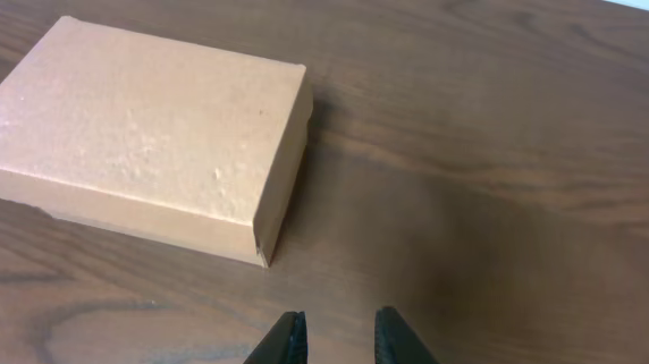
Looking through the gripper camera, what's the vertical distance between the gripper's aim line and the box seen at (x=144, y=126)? 0.7 inches up.
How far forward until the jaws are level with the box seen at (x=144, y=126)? Something like 6.4 inches.
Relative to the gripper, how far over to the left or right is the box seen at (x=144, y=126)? Should be 5.0 inches left.
